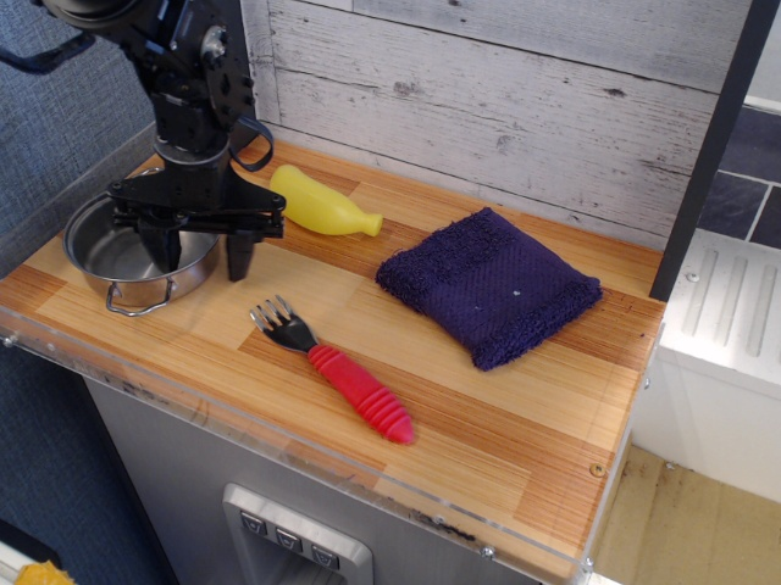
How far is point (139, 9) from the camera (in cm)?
27.5
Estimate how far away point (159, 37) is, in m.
0.32
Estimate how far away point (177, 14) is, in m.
0.32
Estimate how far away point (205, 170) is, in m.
0.41
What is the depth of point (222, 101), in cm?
37.6
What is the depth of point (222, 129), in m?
0.39
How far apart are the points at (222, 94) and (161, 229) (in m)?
0.11
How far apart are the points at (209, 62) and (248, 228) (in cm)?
12.3
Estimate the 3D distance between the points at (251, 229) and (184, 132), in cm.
8.1
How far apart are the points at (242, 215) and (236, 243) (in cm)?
1.8
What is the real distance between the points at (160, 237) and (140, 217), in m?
0.02
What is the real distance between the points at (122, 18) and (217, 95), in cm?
9.3
